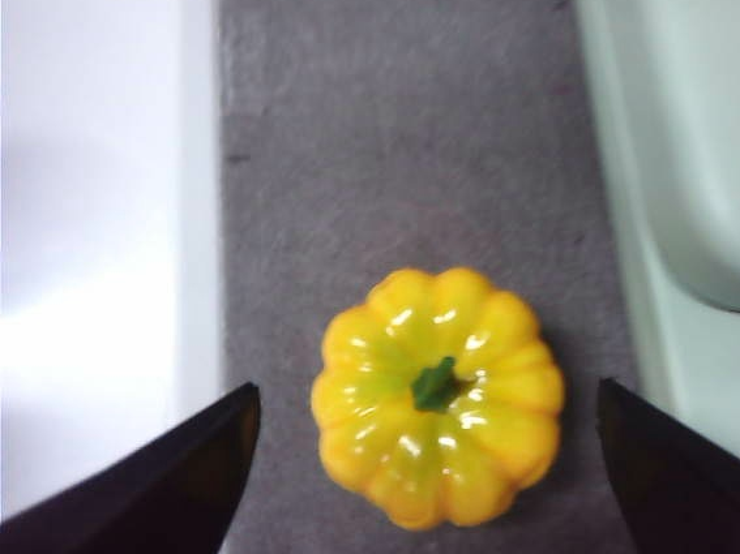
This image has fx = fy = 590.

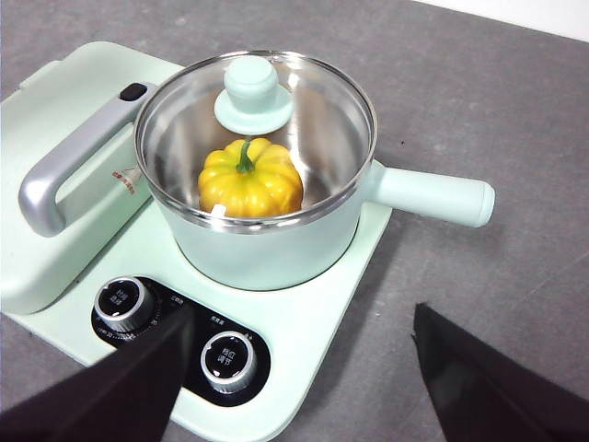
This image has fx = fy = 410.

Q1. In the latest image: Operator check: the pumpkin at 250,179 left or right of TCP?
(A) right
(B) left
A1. (B)

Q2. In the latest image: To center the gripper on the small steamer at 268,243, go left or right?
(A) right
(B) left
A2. (B)

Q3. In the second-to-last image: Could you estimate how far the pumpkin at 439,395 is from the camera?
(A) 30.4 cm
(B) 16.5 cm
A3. (B)

